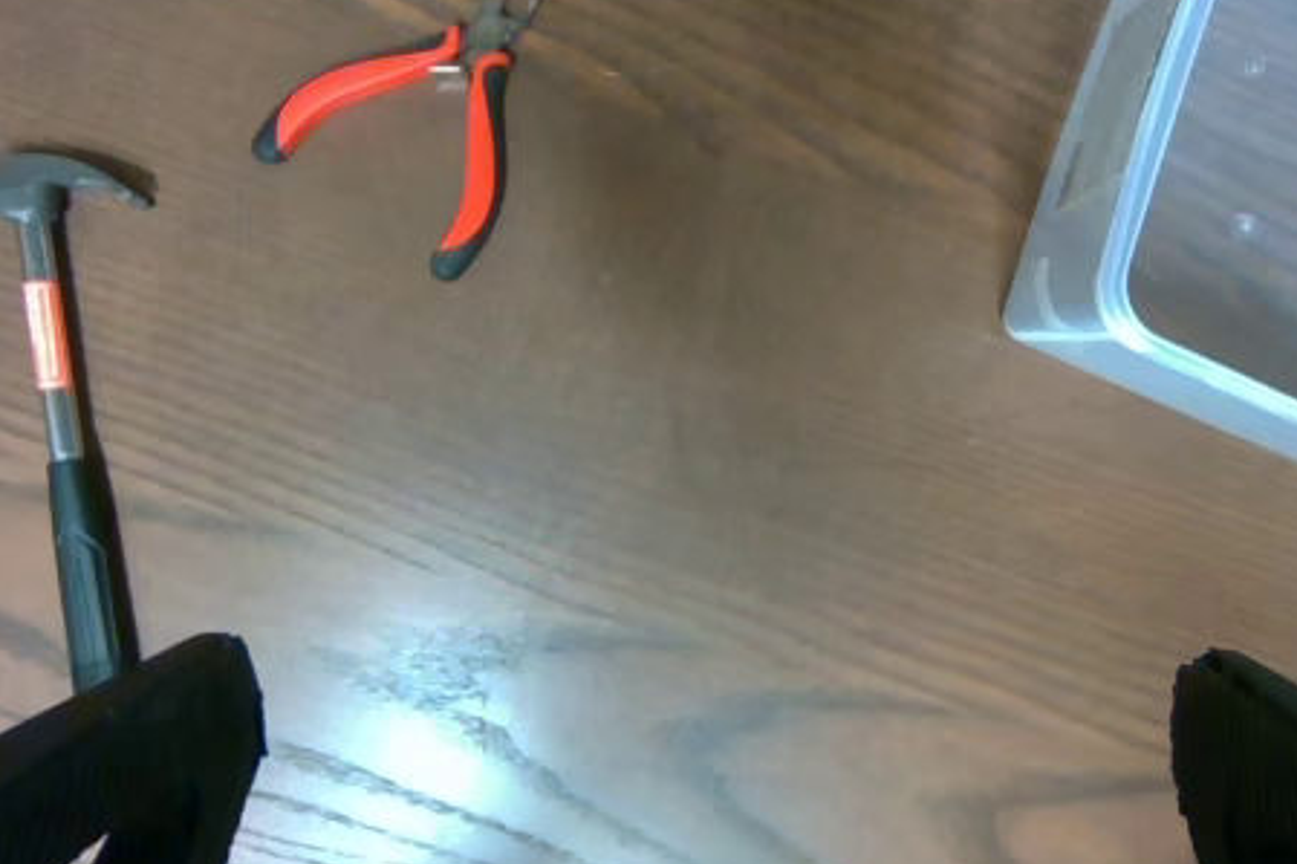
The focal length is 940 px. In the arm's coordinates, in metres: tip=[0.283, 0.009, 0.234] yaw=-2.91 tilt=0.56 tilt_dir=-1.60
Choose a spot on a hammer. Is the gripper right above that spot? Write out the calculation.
Hammer: pixel (24, 186)
Going straight down, the gripper lands at: (605, 510)
Error right in the image ≈ -0.194 m
Error up in the image ≈ 0.106 m
Image right, in the arm's axes = (cos(yaw), sin(yaw)) = (cos(-2.91), sin(-2.91)) = (-0.973, -0.230)
Image up, in the arm's axes = (-sin(yaw), cos(yaw)) = (0.230, -0.973)
Move = error right * image right + error up * image up = -0.194 * (-0.973, -0.230) + 0.106 * (0.230, -0.973) = (0.213, -0.059) m
Target = tip + move = (0.283, 0.009) + (0.213, -0.059) = (0.496, -0.050) m
Length of the move = sqrt(0.213^2 + (-0.059)^2) = 0.221 m
Lined up (within 0.02 m)? 0.221 >= 0.02, so no
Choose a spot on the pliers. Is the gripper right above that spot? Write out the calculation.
Pliers: pixel (466, 47)
Going straight down, the gripper lands at: (605, 510)
Error right in the image ≈ -0.054 m
Error up in the image ≈ 0.165 m
Image right, in the arm's axes = (cos(yaw), sin(yaw)) = (cos(-2.91), sin(-2.91)) = (-0.973, -0.230)
Image up, in the arm's axes = (-sin(yaw), cos(yaw)) = (0.230, -0.973)
Move = error right * image right + error up * image up = -0.054 * (-0.973, -0.230) + 0.165 * (0.230, -0.973) = (0.090, -0.148) m
Target = tip + move = (0.283, 0.009) + (0.090, -0.148) = (0.373, -0.139) m
Length of the move = sqrt(0.090^2 + (-0.148)^2) = 0.173 m
Lined up (within 0.02 m)? 0.173 >= 0.02, so no
